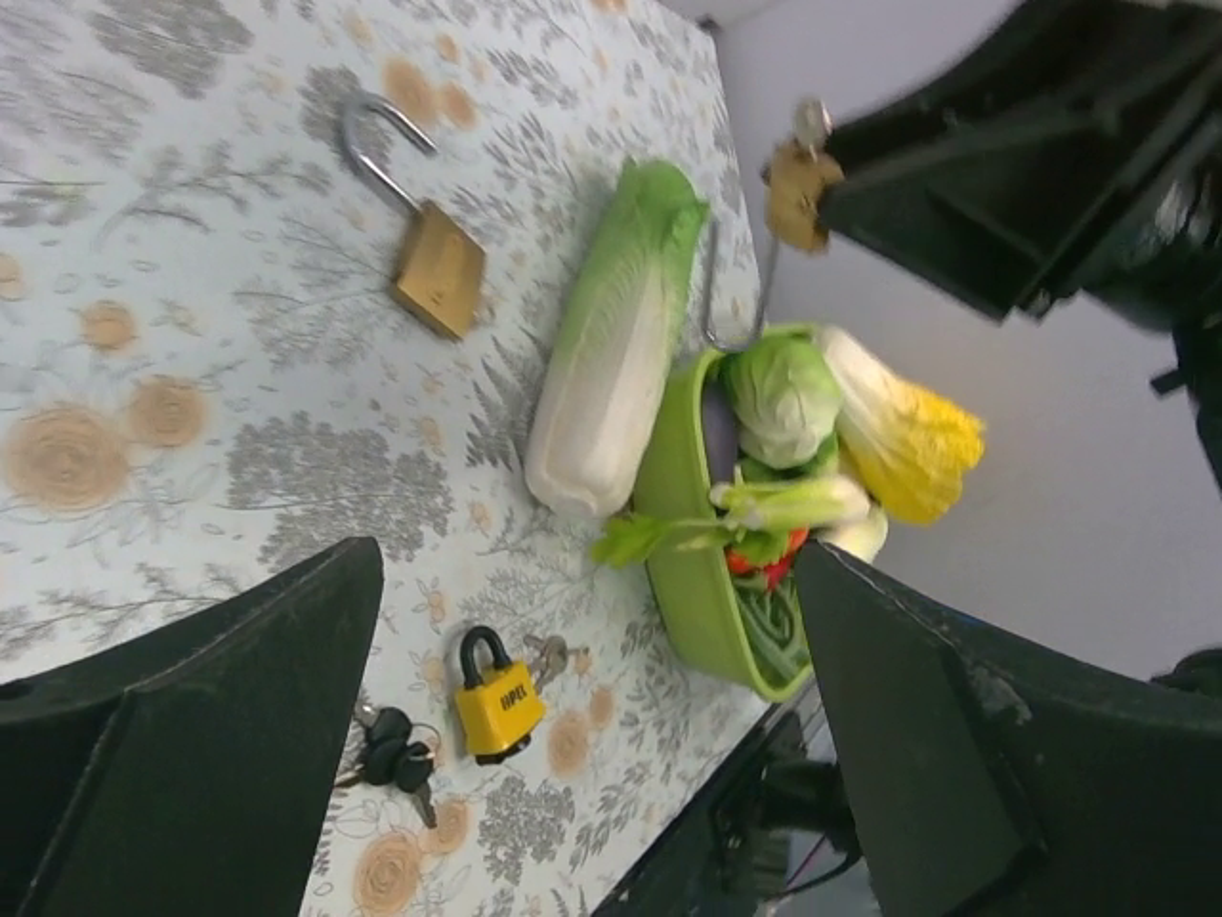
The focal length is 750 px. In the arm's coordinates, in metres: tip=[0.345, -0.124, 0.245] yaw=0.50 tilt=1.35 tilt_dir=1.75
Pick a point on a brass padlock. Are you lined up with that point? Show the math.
Brass padlock: pixel (440, 268)
Where the gripper would land if lowered vertically: (99, 620)
Gap right in the picture ≈ 0.126 m
Gap up in the picture ≈ 0.204 m
Picture right, in the arm's axes = (cos(yaw), sin(yaw)) = (cos(0.50), sin(0.50)) = (0.878, 0.479)
Picture up, in the arm's axes = (-sin(yaw), cos(yaw)) = (-0.479, 0.878)
Move = gap right × picture right + gap up × picture up = 0.126 × (0.878, 0.479) + 0.204 × (-0.479, 0.878) = (0.013, 0.239) m
Goal = tip + move = (0.345, -0.124) + (0.013, 0.239) = (0.358, 0.115) m
Distance to move = √(0.013² + 0.239²) = 0.239 m
Lined up (within 0.02 m)? 0.239 ≥ 0.02, so no
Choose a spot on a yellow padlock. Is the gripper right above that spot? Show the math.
Yellow padlock: pixel (499, 705)
Where the gripper would land if lowered vertically: (99, 620)
Gap right in the picture ≈ 0.190 m
Gap up in the picture ≈ -0.028 m
Picture right, in the arm's axes = (cos(yaw), sin(yaw)) = (cos(0.50), sin(0.50)) = (0.878, 0.479)
Picture up, in the arm's axes = (-sin(yaw), cos(yaw)) = (-0.479, 0.878)
Move = gap right × picture right + gap up × picture up = 0.190 × (0.878, 0.479) + (-0.028) × (-0.479, 0.878) = (0.180, 0.066) m
Goal = tip + move = (0.345, -0.124) + (0.180, 0.066) = (0.525, -0.058) m
Distance to move = √(0.180² + 0.066²) = 0.192 m
Lined up (within 0.02 m)? 0.192 ≥ 0.02, so no
